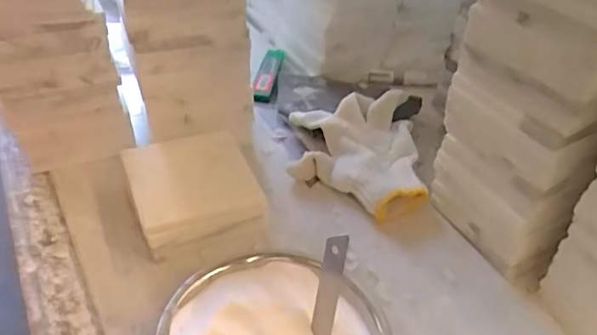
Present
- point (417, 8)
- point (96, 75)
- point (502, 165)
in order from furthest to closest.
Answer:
point (417, 8) → point (96, 75) → point (502, 165)

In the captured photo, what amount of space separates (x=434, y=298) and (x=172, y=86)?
28.9 cm

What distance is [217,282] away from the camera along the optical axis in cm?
41.4

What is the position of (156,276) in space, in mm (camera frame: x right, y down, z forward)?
(-115, 89, 462)

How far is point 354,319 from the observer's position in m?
0.392

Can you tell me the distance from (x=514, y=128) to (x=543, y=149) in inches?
1.03

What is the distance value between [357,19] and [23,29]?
370 mm

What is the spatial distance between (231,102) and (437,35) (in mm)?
332

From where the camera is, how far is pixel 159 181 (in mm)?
487

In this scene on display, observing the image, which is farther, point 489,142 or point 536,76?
point 489,142

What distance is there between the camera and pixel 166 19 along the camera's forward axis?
0.466m

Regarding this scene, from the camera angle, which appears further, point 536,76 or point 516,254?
point 516,254

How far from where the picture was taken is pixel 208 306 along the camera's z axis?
389mm

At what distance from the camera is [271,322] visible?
0.386 meters

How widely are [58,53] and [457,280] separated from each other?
14.89 inches

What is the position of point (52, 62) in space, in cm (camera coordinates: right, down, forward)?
(-20.3, -8.7, 47.0)

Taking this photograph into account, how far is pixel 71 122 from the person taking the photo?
519 mm

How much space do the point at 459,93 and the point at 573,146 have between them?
94mm

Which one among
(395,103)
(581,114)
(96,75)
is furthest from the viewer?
(395,103)

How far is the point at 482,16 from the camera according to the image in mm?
406

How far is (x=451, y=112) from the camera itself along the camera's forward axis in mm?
470

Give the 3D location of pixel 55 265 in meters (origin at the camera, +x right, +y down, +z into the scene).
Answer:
(-0.201, 0.081, 0.471)

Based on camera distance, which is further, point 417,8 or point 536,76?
point 417,8
